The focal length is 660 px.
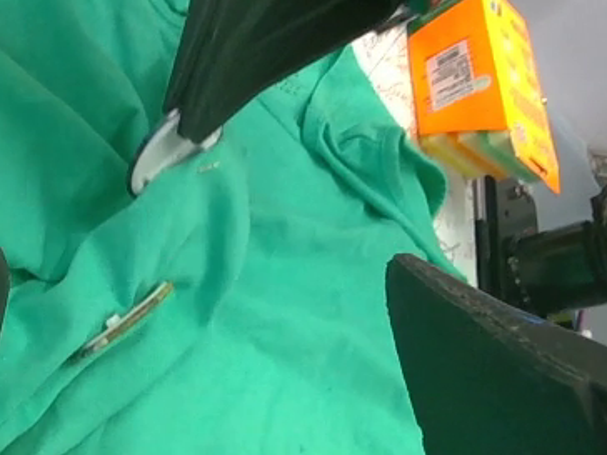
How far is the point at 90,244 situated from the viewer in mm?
215

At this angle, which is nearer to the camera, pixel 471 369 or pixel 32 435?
pixel 471 369

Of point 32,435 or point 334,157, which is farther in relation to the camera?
point 334,157

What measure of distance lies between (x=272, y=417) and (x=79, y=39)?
7.35 inches

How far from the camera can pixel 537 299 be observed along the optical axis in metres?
0.517

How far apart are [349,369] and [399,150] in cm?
13.8

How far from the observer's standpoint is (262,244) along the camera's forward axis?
1.057 ft

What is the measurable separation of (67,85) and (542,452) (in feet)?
0.737

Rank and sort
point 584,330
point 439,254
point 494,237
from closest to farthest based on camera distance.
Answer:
point 439,254 → point 494,237 → point 584,330

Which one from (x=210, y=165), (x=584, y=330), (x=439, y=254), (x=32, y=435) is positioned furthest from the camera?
(x=584, y=330)

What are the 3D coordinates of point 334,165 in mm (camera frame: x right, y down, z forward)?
(17, -36, 383)

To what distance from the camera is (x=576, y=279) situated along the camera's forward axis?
0.497 m

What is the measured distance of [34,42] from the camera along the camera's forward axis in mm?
256

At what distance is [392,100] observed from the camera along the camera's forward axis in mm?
491

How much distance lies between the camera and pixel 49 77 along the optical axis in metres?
0.254

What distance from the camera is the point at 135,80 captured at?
0.289 metres

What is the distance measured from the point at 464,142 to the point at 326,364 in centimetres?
21.9

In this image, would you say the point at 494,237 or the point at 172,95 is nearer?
the point at 172,95

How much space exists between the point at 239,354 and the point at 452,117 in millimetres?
267

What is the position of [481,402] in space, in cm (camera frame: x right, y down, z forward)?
(2.6, 2.6, 10.6)

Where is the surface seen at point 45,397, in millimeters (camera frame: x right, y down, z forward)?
(-83, 55, 204)

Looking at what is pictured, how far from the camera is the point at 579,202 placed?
2.379 ft

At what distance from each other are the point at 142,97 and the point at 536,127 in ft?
1.018
